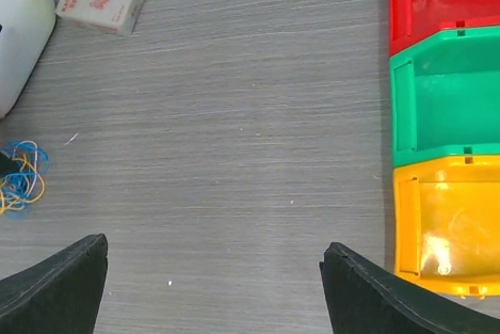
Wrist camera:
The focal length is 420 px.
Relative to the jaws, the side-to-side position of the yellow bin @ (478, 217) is 26.6 cm to the right.
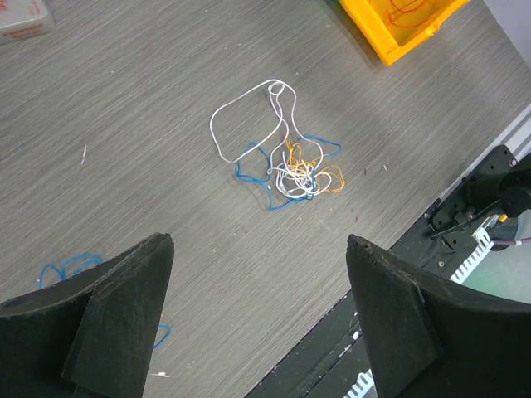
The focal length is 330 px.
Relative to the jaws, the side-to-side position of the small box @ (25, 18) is 27.1 cm to the left.
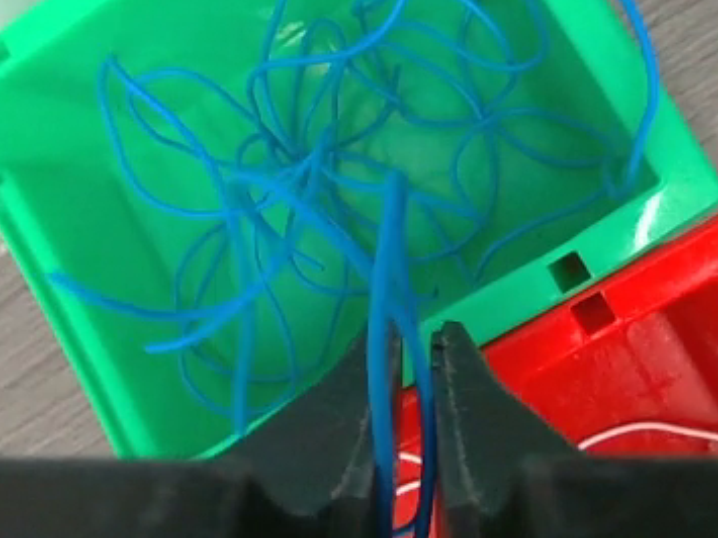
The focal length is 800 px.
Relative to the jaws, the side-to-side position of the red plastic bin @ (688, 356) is 7.7 cm to the right.
